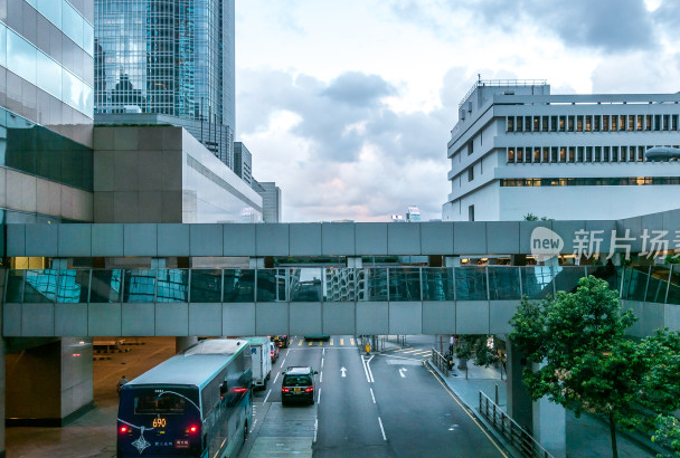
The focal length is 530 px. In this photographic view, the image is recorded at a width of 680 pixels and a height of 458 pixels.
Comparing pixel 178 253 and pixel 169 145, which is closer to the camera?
pixel 178 253

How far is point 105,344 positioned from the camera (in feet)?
157

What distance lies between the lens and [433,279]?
68.8 feet

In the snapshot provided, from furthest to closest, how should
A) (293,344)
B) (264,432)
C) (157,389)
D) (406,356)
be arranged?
1. (293,344)
2. (406,356)
3. (264,432)
4. (157,389)

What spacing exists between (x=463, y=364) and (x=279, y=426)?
18.0 m

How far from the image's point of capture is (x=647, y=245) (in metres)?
20.2

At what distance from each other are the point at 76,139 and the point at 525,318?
22.0 m

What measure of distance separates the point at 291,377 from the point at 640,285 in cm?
1725

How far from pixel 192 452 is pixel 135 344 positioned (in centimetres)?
4225

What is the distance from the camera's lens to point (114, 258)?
26.0 metres

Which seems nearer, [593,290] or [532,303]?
[593,290]

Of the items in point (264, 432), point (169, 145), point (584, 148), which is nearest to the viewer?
point (264, 432)

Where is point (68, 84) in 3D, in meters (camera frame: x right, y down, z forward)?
(-12.92, -6.88, 25.21)

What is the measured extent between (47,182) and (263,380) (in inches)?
660

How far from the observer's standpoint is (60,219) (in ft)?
80.1

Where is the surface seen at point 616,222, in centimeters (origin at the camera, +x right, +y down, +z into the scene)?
(1141, -24, 2206)

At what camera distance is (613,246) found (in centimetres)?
2212

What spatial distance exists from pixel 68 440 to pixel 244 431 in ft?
24.8

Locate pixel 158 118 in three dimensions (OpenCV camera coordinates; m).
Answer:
(-22.87, -13.82, 66.67)

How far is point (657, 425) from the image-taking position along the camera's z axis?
41.7 ft

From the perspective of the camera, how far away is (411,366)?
40.8 meters

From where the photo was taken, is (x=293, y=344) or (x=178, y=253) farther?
(x=293, y=344)

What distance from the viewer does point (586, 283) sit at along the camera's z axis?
16.1 meters
